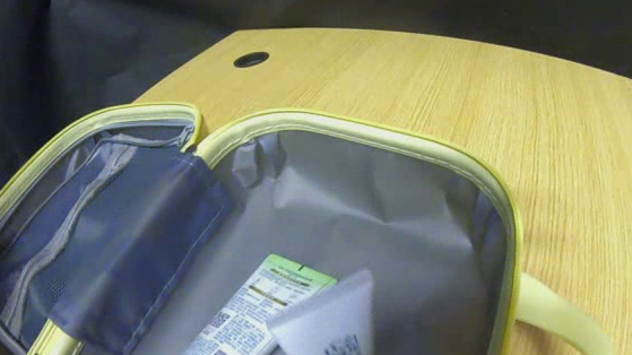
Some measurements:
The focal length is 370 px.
How long would a straight line from pixel (247, 145) to the long tube at (227, 345) be?
1. 14.7 centimeters
2. 23.0 centimeters

1.

The suitcase at (510, 261) is how far from pixel (413, 251)?
1. 18.0 centimeters
2. 8.3 centimeters
3. 12.2 centimeters

2.

In terms of distance from the camera, does the suitcase at (510, 261) exceed pixel (150, 297)?
1. No
2. Yes

1.

Between pixel (144, 222) and pixel (413, 251), what's closest to the camera?
1. pixel (413, 251)
2. pixel (144, 222)

2.

